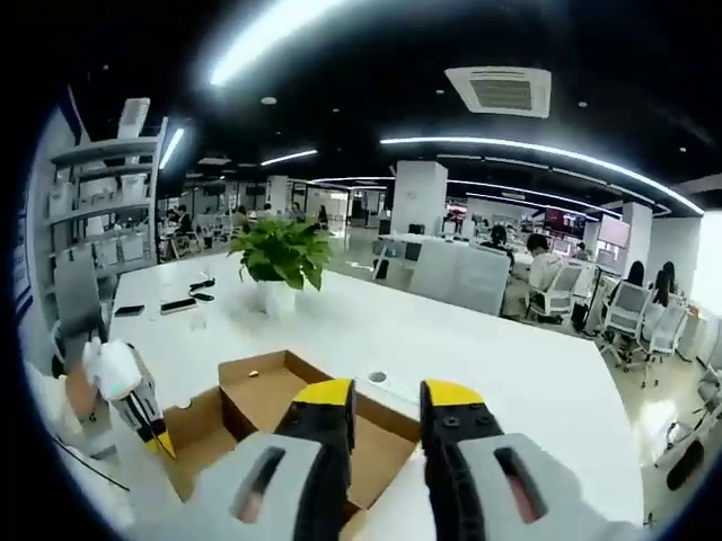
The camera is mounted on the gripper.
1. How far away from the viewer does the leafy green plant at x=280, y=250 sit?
67 cm.
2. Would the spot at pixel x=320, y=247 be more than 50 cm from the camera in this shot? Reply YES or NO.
YES.
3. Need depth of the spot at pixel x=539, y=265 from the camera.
201 cm.
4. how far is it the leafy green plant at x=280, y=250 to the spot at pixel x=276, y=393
46 cm.
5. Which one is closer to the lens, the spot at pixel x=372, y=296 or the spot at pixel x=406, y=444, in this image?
The spot at pixel x=406, y=444.
